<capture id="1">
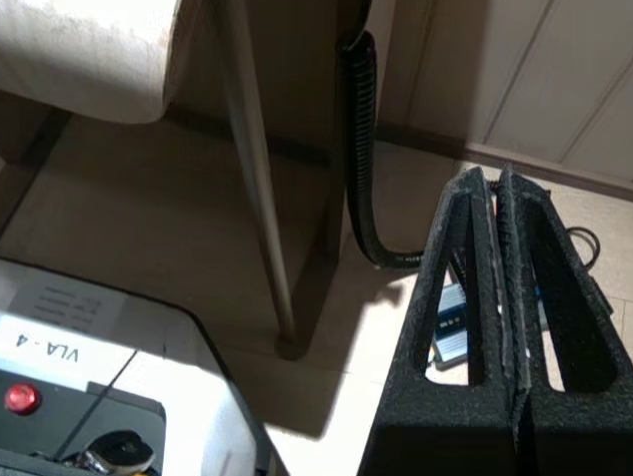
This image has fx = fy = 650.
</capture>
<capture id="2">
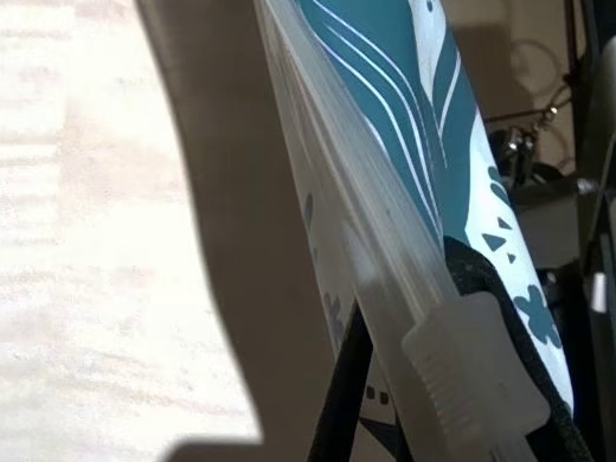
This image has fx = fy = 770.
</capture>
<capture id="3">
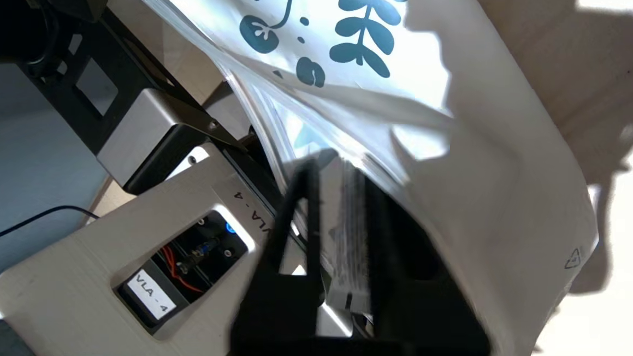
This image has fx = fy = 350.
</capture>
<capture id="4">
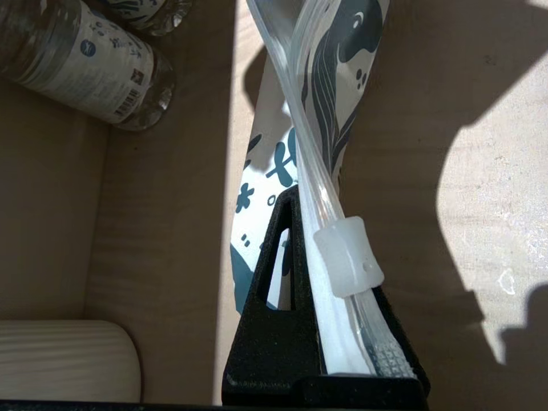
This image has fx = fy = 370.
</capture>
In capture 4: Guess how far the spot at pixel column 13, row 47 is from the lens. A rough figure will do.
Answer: 21 cm
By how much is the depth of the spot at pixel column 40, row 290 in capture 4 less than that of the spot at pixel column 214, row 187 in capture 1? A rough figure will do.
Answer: 77 cm
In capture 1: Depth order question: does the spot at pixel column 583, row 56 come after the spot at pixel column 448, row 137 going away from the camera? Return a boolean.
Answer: False
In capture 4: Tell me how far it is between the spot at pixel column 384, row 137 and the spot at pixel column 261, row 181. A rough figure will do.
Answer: 8 cm
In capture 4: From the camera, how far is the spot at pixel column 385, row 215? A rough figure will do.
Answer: 18 cm
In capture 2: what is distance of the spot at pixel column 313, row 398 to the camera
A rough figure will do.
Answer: 25 cm
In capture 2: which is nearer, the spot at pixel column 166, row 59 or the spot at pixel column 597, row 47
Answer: The spot at pixel column 166, row 59
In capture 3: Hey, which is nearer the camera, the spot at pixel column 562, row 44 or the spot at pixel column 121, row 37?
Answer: The spot at pixel column 562, row 44
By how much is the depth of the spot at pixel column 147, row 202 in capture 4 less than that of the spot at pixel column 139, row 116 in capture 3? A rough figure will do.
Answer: 12 cm
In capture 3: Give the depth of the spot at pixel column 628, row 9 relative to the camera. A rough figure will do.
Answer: 15 cm
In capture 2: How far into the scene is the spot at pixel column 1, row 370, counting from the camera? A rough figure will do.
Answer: 24 cm
